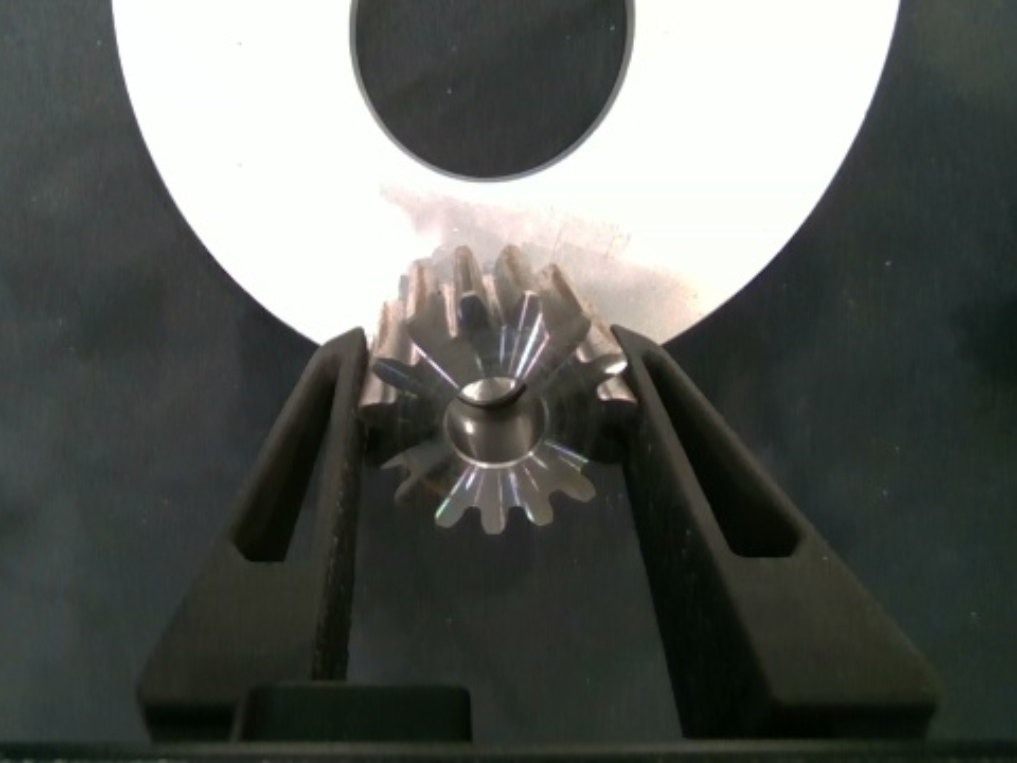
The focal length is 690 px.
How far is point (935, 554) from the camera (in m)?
0.165
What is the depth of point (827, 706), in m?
0.062
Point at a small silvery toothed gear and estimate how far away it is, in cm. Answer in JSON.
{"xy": [492, 382], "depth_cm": 10.5}
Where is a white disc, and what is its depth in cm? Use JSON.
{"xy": [676, 200], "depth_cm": 13.0}
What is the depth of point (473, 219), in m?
0.136
